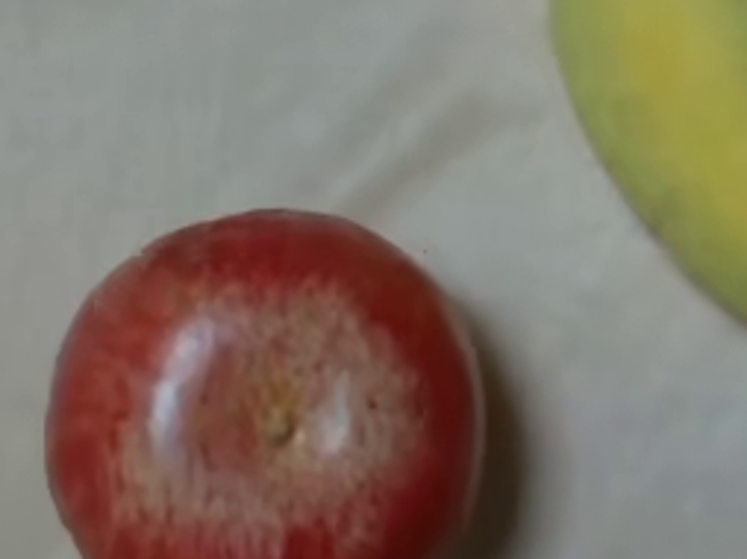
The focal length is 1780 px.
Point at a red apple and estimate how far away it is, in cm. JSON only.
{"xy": [266, 413], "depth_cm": 28.0}
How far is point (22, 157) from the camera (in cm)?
35.0
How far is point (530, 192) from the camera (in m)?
0.362
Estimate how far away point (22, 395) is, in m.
0.344
